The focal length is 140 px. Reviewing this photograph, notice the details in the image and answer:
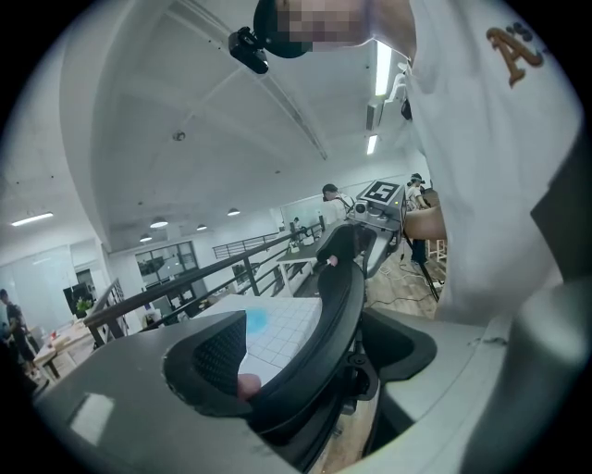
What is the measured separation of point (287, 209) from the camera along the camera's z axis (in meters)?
5.276

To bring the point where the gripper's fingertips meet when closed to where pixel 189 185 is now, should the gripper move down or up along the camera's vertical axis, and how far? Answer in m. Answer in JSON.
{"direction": "up", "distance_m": 1.674}

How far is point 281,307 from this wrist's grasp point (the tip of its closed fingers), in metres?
0.739

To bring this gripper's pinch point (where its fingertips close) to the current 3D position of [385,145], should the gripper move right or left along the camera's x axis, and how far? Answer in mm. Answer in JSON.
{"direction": "right", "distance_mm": 2797}

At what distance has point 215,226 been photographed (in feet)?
17.592

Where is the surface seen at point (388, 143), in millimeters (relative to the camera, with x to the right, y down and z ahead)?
(2797, -2946, 3434)

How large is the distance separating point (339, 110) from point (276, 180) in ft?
10.946

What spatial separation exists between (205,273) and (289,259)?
109.2cm

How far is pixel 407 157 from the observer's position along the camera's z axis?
3666 mm

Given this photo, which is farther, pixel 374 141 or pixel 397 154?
pixel 397 154

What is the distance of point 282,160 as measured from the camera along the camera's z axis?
14.029ft

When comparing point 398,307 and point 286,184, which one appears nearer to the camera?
point 398,307

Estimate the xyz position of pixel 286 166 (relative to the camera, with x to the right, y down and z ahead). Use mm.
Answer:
(-436, -2583, 4738)

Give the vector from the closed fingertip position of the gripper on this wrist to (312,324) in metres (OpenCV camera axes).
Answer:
(0.058, 0.362, 0.491)

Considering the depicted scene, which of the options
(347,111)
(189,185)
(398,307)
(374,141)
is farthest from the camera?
(189,185)

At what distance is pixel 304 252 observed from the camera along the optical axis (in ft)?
7.037

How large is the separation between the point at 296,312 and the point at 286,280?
53.24 inches

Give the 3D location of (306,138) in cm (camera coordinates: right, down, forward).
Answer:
(21.5, -256.7, 318.2)

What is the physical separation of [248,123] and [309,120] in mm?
1289

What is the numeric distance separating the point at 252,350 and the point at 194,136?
351.0 cm

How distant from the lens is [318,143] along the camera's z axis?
3472 mm

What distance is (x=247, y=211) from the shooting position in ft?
17.373

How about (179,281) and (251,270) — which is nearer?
(179,281)

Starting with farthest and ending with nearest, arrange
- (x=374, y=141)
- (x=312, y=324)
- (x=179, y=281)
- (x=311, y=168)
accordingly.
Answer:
1. (x=311, y=168)
2. (x=374, y=141)
3. (x=179, y=281)
4. (x=312, y=324)

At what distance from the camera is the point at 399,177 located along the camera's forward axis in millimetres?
3936

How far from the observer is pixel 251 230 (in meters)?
5.345

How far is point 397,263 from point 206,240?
6.543m
